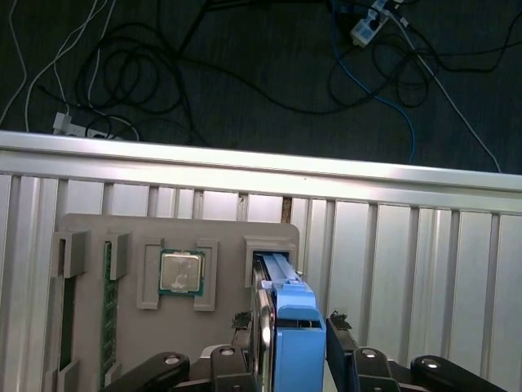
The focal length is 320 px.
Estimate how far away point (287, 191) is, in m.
0.290
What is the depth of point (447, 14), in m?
1.123
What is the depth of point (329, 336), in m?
0.137
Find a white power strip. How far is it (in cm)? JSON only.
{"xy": [363, 34], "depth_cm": 108.9}
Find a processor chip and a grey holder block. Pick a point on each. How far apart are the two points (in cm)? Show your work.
Processor chip: at (180, 265), depth ≈ 26.4 cm
Grey holder block: at (204, 302), depth ≈ 26.8 cm
Gap across the image ≈ 3.6 cm
Depth gap = 26.8 - 26.4 = 0.4 cm
Total distance = √(gap across the image² + depth gap²) = √(3.6² + 0.4²) = 3.6 cm
